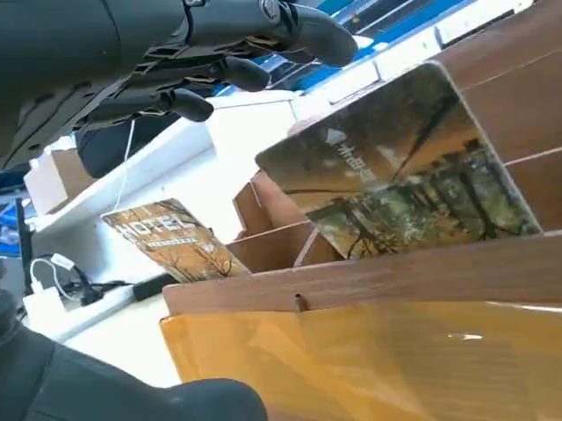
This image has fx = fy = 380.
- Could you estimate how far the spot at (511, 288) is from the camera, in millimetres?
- 93 millimetres
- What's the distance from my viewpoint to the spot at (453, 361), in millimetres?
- 105 millimetres
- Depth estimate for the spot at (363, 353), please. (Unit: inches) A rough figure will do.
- 5 inches
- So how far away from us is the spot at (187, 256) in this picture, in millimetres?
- 164 millimetres
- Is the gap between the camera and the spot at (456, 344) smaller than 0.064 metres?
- nope
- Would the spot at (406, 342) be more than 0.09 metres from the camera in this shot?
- yep
